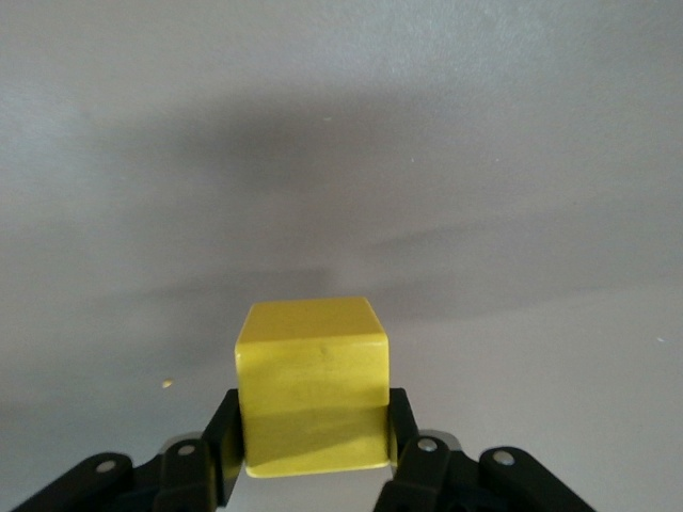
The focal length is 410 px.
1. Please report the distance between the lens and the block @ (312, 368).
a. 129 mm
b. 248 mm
a
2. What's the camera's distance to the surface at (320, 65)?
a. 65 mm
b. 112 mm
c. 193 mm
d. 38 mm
c
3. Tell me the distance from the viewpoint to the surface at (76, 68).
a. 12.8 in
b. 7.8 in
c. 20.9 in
b
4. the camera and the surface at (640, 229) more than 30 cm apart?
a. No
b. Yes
a
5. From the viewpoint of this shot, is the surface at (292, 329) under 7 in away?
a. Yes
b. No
a
